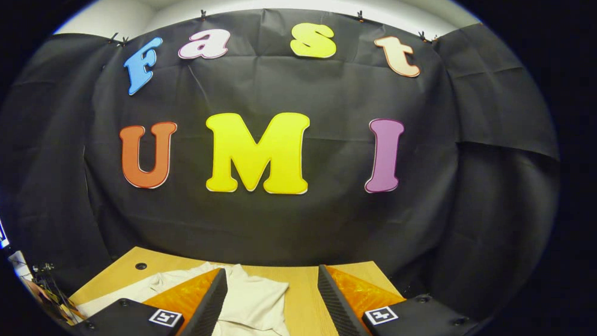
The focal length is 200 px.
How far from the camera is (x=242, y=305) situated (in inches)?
16.41

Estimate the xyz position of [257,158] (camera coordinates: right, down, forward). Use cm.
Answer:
(-14.3, -3.7, 66.4)

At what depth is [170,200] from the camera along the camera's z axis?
0.643 m

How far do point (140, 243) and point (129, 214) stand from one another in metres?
0.177

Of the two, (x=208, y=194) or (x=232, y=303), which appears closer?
(x=232, y=303)

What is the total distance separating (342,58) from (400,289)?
1.377 m

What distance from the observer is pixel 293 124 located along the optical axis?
67.2 centimetres

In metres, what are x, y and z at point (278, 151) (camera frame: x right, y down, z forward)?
(-0.067, -0.067, 0.670)

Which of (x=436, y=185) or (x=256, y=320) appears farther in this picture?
(x=436, y=185)

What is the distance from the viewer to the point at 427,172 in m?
0.725

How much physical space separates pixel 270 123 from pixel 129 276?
0.883 m

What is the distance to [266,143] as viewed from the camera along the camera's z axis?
66.5cm

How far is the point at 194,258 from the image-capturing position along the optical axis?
0.667 meters

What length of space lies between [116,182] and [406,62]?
154.2 centimetres

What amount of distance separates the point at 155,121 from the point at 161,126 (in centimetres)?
4.6

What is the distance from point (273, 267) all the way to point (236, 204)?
1.139 ft

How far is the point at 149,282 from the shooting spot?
1.307 ft

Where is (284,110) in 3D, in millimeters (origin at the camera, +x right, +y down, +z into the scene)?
(-47, -240, 676)

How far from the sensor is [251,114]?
0.665 metres

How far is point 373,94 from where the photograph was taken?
0.701 metres

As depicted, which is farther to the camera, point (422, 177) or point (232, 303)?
point (422, 177)
